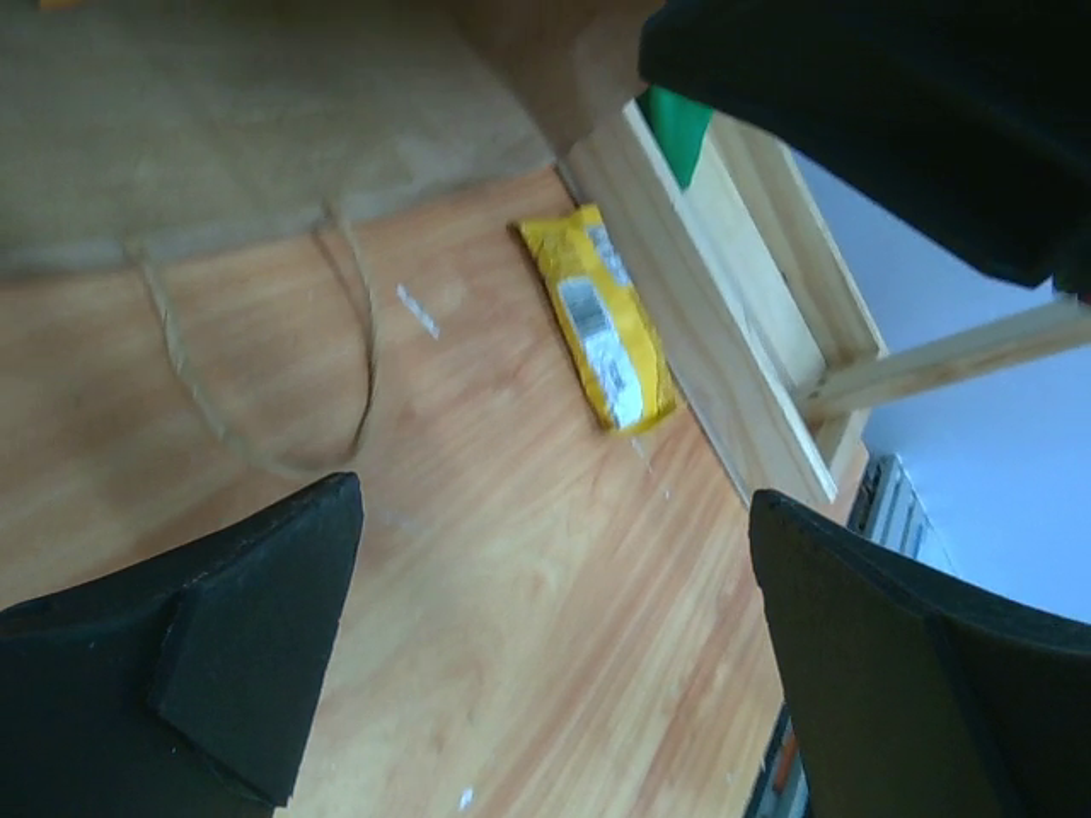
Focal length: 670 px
Whats the length of the slim yellow packet
Options: 12 cm | 4 cm | 7 cm
Answer: 12 cm
